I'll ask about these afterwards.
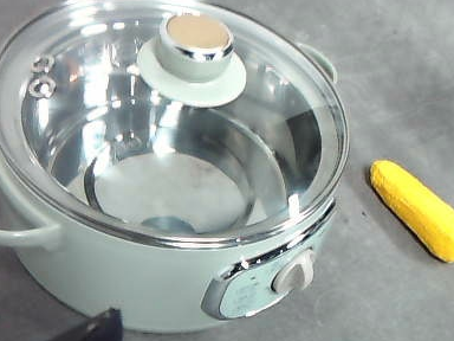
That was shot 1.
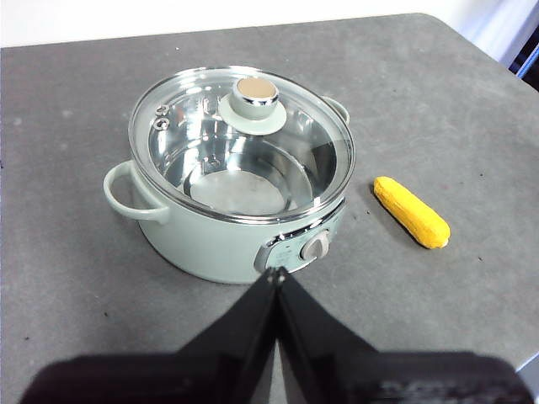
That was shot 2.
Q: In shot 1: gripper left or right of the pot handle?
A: left
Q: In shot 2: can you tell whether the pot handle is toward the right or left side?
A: left
